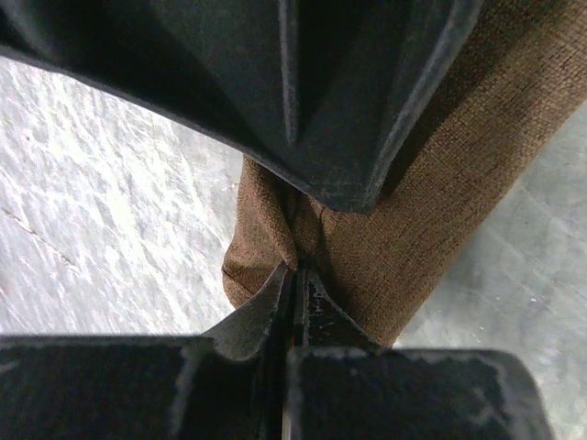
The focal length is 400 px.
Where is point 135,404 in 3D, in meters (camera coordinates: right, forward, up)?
(-0.012, 0.031, -0.014)

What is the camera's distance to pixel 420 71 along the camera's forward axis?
0.061 m

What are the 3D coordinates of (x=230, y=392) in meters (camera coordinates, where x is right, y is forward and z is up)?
(-0.007, 0.046, -0.020)

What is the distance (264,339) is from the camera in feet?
0.252

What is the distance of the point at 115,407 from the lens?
3.1cm

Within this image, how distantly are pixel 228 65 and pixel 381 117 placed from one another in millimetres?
32

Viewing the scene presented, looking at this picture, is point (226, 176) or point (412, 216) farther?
point (226, 176)

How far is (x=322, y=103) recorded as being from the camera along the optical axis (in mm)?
81

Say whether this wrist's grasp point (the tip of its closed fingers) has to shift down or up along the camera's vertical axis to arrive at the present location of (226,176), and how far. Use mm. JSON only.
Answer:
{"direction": "up", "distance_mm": 37}

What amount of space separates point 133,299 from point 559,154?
25.7cm

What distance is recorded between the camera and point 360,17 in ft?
0.211

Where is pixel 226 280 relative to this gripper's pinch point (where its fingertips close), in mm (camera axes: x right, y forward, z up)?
(-30, 17, -7)

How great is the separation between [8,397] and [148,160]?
180 millimetres

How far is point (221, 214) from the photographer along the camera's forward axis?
0.183 m

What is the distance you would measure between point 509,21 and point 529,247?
0.061 meters

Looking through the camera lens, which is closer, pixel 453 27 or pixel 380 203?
pixel 453 27

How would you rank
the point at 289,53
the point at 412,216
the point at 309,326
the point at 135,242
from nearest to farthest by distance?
1. the point at 289,53
2. the point at 309,326
3. the point at 412,216
4. the point at 135,242

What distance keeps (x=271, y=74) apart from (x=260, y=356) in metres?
0.051

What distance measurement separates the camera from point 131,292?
10.66 inches

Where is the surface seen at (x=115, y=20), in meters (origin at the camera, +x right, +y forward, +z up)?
(-0.030, 0.068, 0.034)

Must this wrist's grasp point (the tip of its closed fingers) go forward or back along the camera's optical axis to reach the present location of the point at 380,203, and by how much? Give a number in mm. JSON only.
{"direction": "back", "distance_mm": 32}

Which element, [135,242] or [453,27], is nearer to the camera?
[453,27]

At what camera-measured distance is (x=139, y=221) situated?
22.8 cm

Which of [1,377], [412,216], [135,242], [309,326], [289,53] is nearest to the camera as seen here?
[1,377]

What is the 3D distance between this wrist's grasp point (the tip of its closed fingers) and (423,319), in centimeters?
4.9

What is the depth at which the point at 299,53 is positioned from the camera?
0.068 m
